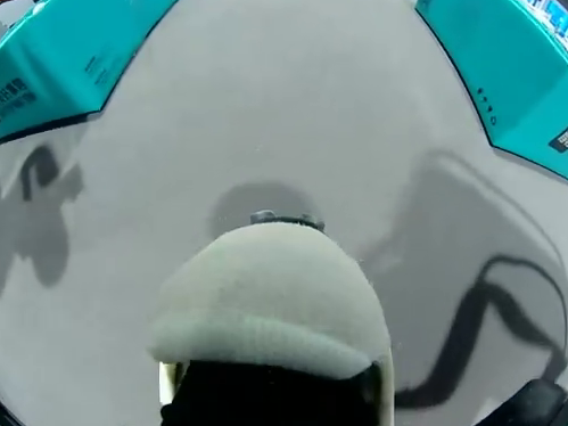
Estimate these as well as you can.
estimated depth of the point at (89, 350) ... 4.8 inches
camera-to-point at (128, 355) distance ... 4.9 inches
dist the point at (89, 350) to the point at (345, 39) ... 15.2 inches
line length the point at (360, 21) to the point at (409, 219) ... 10.1 inches
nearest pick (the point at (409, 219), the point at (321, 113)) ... the point at (409, 219)
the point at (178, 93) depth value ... 7.3 inches
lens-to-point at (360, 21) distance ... 8.8 inches
